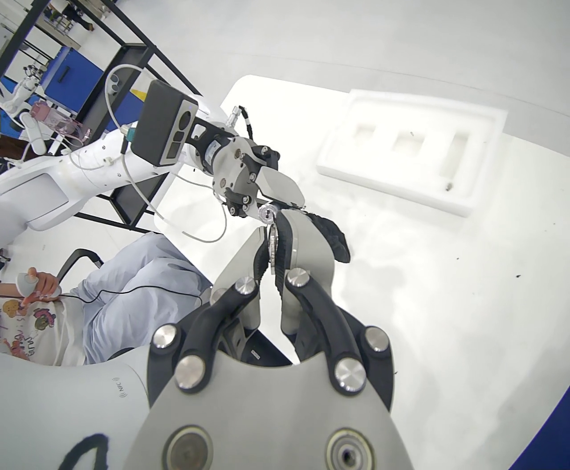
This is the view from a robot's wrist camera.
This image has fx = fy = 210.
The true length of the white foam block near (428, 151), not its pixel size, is 0.301 m.
